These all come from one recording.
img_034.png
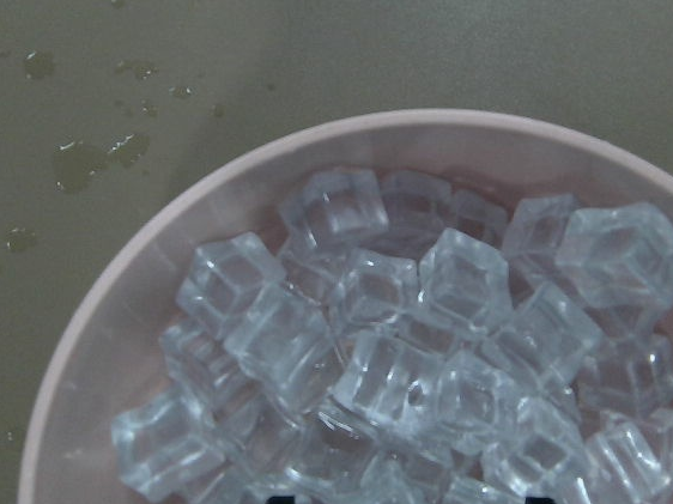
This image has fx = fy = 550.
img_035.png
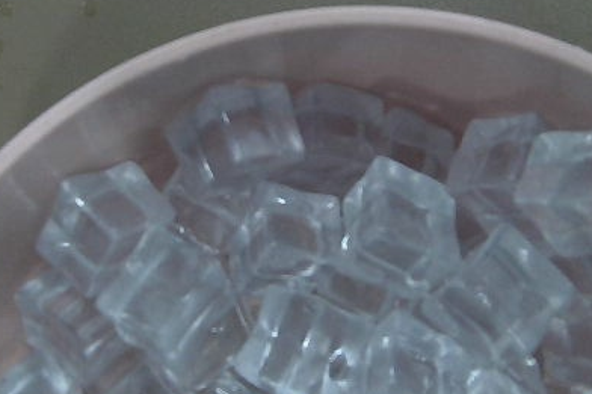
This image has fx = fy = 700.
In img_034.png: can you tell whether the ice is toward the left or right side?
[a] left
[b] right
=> a
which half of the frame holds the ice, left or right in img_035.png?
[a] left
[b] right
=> a
